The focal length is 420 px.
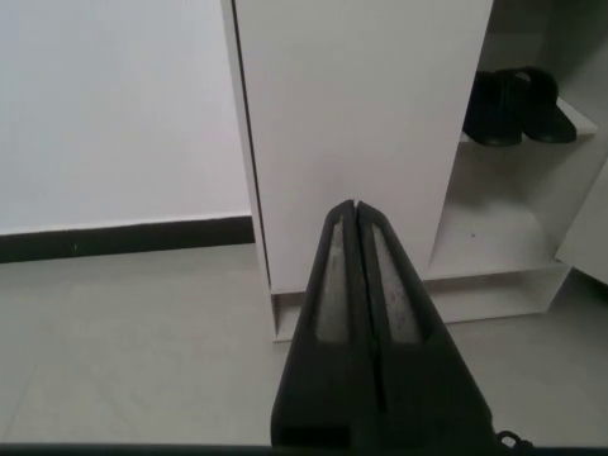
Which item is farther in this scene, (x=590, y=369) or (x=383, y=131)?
(x=590, y=369)

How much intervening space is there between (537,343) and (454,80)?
543 millimetres

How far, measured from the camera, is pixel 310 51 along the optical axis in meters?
0.412

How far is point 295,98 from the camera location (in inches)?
17.36

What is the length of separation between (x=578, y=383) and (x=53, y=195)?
40.25 inches

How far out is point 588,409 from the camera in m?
0.653

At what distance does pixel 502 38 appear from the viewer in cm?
70.2

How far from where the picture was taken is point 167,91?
2.346 ft

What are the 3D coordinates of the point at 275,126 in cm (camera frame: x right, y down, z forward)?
(-3.1, -11.2, 45.8)

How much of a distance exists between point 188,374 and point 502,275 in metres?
0.625

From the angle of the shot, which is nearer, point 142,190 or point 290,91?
point 290,91

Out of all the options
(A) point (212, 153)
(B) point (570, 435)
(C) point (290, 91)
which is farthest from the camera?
(A) point (212, 153)

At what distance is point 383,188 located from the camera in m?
0.535

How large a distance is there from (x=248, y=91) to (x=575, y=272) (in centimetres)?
77.7

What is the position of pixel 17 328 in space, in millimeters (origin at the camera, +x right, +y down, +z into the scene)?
(-544, 192, 806)

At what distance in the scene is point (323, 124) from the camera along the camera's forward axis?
1.525 ft

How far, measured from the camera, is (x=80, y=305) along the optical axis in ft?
2.741

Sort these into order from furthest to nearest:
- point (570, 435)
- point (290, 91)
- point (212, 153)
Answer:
1. point (212, 153)
2. point (570, 435)
3. point (290, 91)

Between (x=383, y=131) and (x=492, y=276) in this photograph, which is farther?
(x=492, y=276)

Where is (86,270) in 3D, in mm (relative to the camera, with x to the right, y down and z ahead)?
(-458, 90, 894)

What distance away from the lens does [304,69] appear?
42.2cm

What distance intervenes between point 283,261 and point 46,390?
1.567 feet

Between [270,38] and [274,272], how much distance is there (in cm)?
32.4
